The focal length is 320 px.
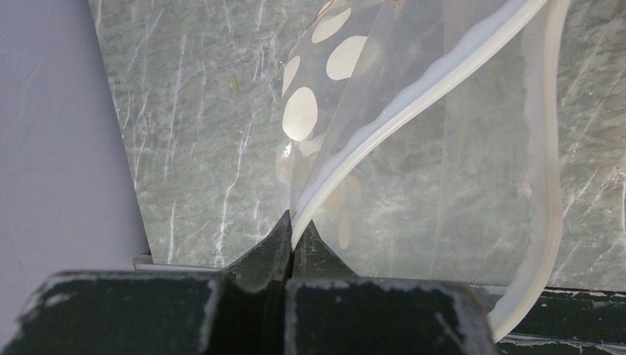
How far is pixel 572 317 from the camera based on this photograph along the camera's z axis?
0.349 metres

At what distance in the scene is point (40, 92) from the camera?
367 millimetres

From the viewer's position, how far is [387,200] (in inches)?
14.53

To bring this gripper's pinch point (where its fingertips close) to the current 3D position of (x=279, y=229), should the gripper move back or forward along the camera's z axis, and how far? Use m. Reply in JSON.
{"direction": "back", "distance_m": 0.034}

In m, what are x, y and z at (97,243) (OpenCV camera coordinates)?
(-0.302, 0.090, 0.444)

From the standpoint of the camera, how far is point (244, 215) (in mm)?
426

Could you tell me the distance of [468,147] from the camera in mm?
330

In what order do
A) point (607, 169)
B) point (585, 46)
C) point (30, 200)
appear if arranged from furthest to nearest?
1. point (30, 200)
2. point (607, 169)
3. point (585, 46)

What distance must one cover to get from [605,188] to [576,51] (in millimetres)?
135

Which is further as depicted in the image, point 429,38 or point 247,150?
point 247,150

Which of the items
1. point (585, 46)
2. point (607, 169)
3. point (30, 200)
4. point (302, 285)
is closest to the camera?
point (302, 285)

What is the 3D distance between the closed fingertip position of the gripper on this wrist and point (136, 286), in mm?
117

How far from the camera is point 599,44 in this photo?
28.0 cm

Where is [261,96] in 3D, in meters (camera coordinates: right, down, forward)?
(-0.059, -0.097, 0.375)

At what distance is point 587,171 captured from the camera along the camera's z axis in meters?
0.309

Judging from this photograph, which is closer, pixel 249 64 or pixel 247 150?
pixel 249 64

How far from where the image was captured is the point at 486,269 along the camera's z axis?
1.184 ft

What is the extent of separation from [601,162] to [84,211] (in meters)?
0.599

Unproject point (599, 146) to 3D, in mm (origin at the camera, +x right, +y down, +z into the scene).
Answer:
(274, -31, 300)

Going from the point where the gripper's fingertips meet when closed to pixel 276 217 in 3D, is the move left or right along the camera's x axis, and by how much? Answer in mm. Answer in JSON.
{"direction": "left", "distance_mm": 40}

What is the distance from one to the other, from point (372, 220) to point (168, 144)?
0.938ft

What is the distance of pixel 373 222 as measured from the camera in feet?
1.249

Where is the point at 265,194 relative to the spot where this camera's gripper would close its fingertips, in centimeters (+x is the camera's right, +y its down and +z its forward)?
(-5.4, 0.2, 26.0)

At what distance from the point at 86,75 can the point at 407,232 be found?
45.9 centimetres

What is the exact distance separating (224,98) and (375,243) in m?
0.254

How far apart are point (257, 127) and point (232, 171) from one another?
0.229ft
